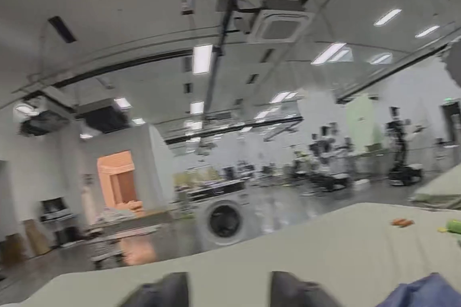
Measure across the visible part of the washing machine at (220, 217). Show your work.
Actual size ≈ 63.2 cm
Opposite edges: (196, 225), (253, 208)
Size in the image = sqrt((253 - 196)^2 + (225 - 208)^2) = 59 px
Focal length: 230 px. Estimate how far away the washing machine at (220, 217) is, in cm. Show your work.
Depth = focal length * actual size / size in the image = 230 * 63.2 / 59 = 246.4 cm
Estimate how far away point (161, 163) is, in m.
7.651
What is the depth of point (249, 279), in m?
0.765
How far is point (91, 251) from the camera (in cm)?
398.9
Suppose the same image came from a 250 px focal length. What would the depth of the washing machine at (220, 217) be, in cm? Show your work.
Depth = focal length * actual size / size in the image = 250 * 63.2 / 59 = 267.8 cm
